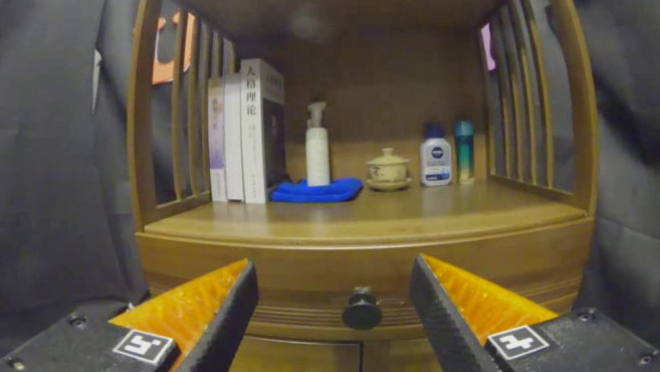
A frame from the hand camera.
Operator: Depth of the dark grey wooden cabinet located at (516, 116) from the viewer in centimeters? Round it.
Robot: Dark grey wooden cabinet not visible
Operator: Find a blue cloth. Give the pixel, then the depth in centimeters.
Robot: (316, 194), 52 cm
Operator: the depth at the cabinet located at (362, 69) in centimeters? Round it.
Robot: 61
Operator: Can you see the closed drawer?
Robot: Yes
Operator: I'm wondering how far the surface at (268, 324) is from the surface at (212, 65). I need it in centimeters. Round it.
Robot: 48
